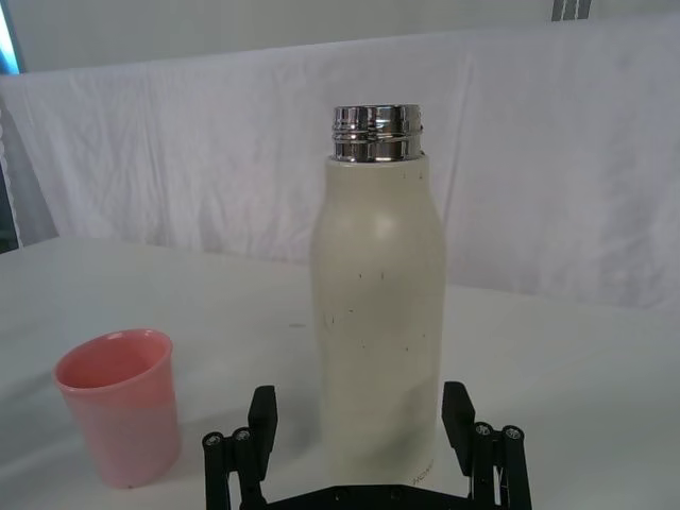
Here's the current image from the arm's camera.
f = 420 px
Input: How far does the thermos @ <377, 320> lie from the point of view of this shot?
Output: 16.9 centimetres from the camera.
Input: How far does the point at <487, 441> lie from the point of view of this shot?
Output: 14.3 centimetres from the camera.
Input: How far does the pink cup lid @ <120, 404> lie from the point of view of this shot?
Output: 23.9 centimetres from the camera.
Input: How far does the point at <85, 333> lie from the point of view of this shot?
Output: 47.1 centimetres from the camera.
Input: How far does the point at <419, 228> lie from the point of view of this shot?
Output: 16.1 centimetres from the camera.
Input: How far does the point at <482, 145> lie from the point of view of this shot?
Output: 54.1 centimetres from the camera.
